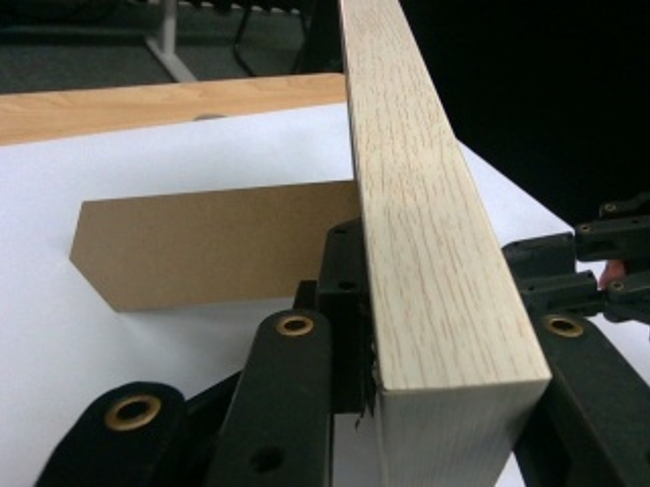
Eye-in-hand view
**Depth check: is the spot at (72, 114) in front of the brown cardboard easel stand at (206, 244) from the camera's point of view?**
no

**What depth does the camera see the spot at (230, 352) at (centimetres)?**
approx. 25.5 cm

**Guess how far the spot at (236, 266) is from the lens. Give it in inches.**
approx. 9.7 in

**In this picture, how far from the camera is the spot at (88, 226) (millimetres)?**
approx. 250 mm

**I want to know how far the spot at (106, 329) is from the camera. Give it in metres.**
approx. 0.246 m

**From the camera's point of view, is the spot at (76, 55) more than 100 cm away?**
yes

